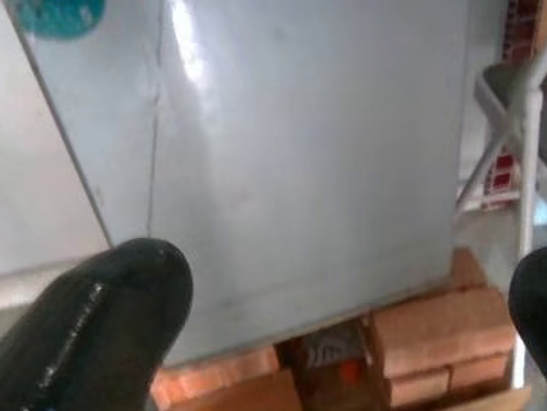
Give me the direct distance from the spot at pixel (366, 161) to the spot at pixel (273, 146). [meters] Digits only.
0.127

Depth reading at the spot at pixel (291, 296) (meters)? Digits only.
0.790

hey which is further back, the spot at pixel (366, 161) or the spot at pixel (69, 381)
spot at pixel (366, 161)

Along the viewing direction, how far away is the spot at pixel (395, 377) (meters)? Digits only.
0.805

What is the true 3D distance from the spot at pixel (291, 296) to the spot at pixel (69, 381) (meters)? Digits only.
0.736

Who is nearer to the camera, the spot at pixel (83, 271) or the spot at pixel (374, 141)?
spot at pixel (83, 271)

Does the gap between the lens and the spot at pixel (273, 146) exceed 0.4m?
Yes.

